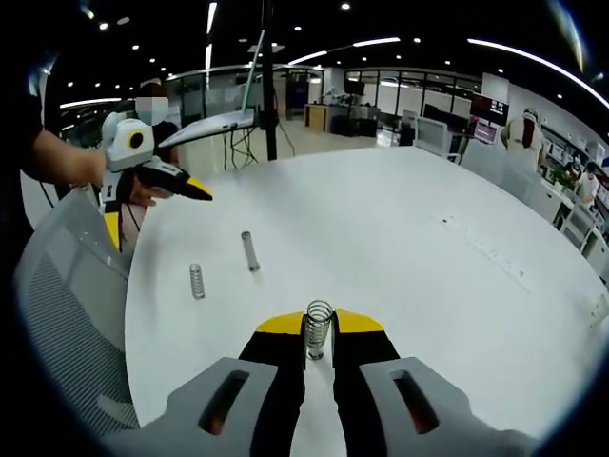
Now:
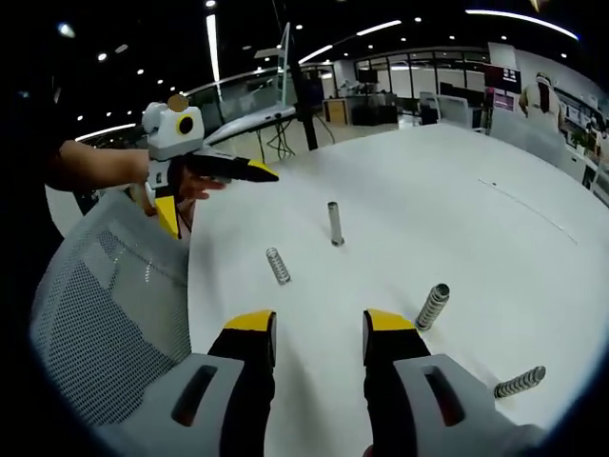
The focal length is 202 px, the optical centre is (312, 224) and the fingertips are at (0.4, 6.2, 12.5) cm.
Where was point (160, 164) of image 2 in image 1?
[112, 175]
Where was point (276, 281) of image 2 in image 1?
[192, 296]
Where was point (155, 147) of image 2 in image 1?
[109, 158]
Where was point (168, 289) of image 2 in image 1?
[118, 284]
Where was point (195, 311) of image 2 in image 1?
[131, 312]
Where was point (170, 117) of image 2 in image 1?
[124, 131]
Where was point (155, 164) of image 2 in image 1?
[108, 174]
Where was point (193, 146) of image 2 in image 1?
[143, 158]
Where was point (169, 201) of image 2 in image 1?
[114, 217]
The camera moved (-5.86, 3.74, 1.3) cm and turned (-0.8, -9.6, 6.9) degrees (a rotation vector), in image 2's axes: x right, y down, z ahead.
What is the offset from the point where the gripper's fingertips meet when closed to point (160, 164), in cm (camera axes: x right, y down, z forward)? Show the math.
In image 1: (112, 175)
Lens distortion: too large to triangulate
Depth by eye ~ 18.9 cm
Right of the camera ~ -18.9 cm
Down from the camera ~ -7.5 cm
From the fingertips = (right, down, depth) - fingertips = (-18.9, -7.5, 18.9) - (0.4, 6.2, 12.5) = (-19.3, -13.7, 6.4) cm
If I closed now, would that point be between the fingertips? no
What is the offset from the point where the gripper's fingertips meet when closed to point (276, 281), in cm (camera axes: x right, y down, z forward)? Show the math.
In image 1: (192, 296)
Lens distortion: too large to triangulate
Depth by eye ~ 22.3 cm
Right of the camera ~ -4.2 cm
Down from the camera ~ 6.6 cm
From the fingertips = (right, down, depth) - fingertips = (-4.2, 6.6, 22.3) - (0.4, 6.2, 12.5) = (-4.6, 0.4, 9.8) cm
If I closed now, would that point be between the fingertips? no
